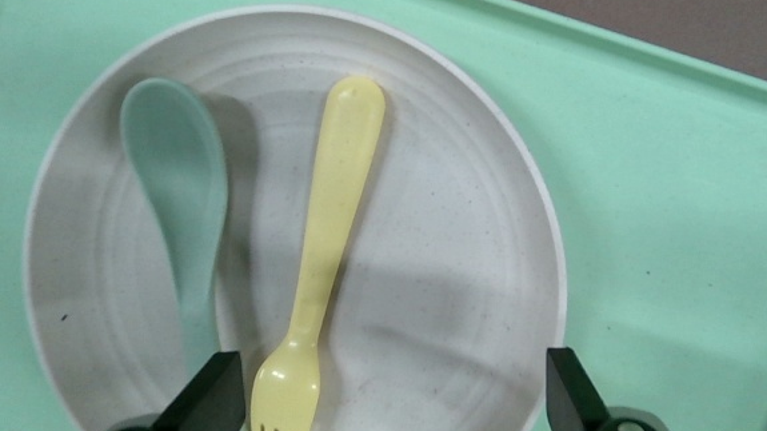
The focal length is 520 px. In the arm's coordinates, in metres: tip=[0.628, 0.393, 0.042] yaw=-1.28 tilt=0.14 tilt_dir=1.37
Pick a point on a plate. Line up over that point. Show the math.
Plate: pixel (446, 315)
Going straight down, the gripper lands at: (412, 326)
Error right in the picture ≈ 0.013 m
Error up in the picture ≈ 0.005 m
Picture right, in the arm's axes = (cos(yaw), sin(yaw)) = (cos(-1.28), sin(-1.28)) = (0.287, -0.958)
Picture up, in the arm's axes = (-sin(yaw), cos(yaw)) = (0.958, 0.287)
Move = error right * picture right + error up * picture up = 0.013 * (0.287, -0.958) + 0.005 * (0.958, 0.287) = (0.009, -0.011) m
Goal = tip + move = (0.628, 0.393) + (0.009, -0.011) = (0.637, 0.382) m
Length of the move = sqrt(0.009^2 + (-0.011)^2) = 0.014 m
Lined up already (within 0.02 m)? 0.014 < 0.02, so yes
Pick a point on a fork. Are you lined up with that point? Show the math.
Fork: pixel (286, 391)
Going straight down, the gripper lands at: (412, 326)
Error right in the picture ≈ -0.048 m
Error up in the picture ≈ -0.023 m
Picture right, in the arm's axes = (cos(yaw), sin(yaw)) = (cos(-1.28), sin(-1.28)) = (0.287, -0.958)
Picture up, in the arm's axes = (-sin(yaw), cos(yaw)) = (0.958, 0.287)
Move = error right * picture right + error up * picture up = -0.048 * (0.287, -0.958) + (-0.023) * (0.958, 0.287) = (-0.036, 0.039) m
Goal = tip + move = (0.628, 0.393) + (-0.036, 0.039) = (0.592, 0.432) m
Length of the move = sqrt((-0.036)^2 + 0.039^2) = 0.053 m
Lined up (within 0.02 m)? 0.053 >= 0.02, so no
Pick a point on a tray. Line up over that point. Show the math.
Tray: pixel (698, 178)
Going straight down, the gripper lands at: (412, 326)
Error right in the picture ≈ 0.105 m
Error up in the picture ≈ 0.056 m
Picture right, in the arm's axes = (cos(yaw), sin(yaw)) = (cos(-1.28), sin(-1.28)) = (0.287, -0.958)
Picture up, in the arm's axes = (-sin(yaw), cos(yaw)) = (0.958, 0.287)
Move = error right * picture right + error up * picture up = 0.105 * (0.287, -0.958) + 0.056 * (0.958, 0.287) = (0.084, -0.085) m
Goal = tip + move = (0.628, 0.393) + (0.084, -0.085) = (0.712, 0.308) m
Length of the move = sqrt(0.084^2 + (-0.085)^2) = 0.120 m
Lined up already (within 0.02 m)? 0.120 >= 0.02, so no
